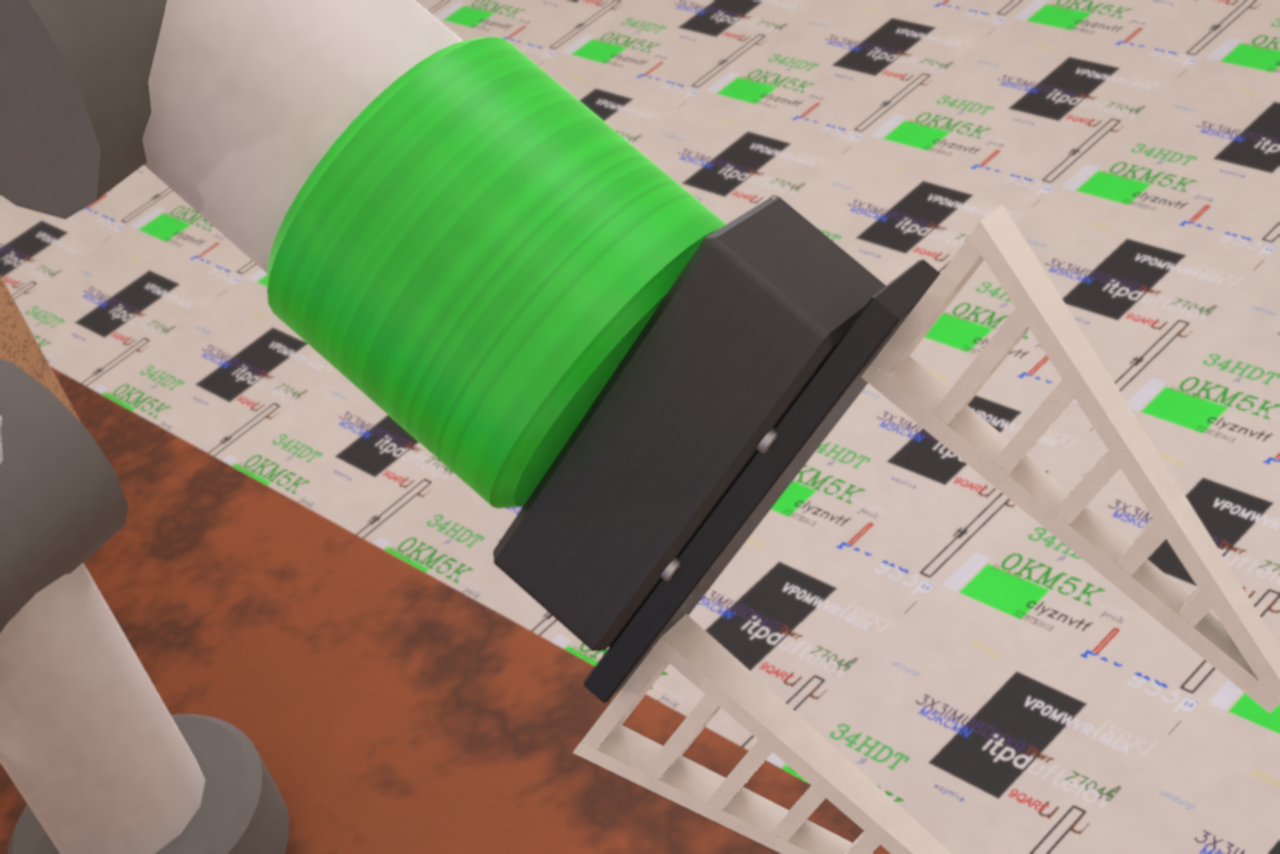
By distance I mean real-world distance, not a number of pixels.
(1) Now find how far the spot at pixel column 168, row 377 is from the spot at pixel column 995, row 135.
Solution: 0.88 metres.
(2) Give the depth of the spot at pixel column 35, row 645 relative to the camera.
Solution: 0.69 metres.
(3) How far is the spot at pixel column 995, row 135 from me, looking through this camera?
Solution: 2.18 metres.
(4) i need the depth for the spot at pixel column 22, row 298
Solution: 2.46 metres.
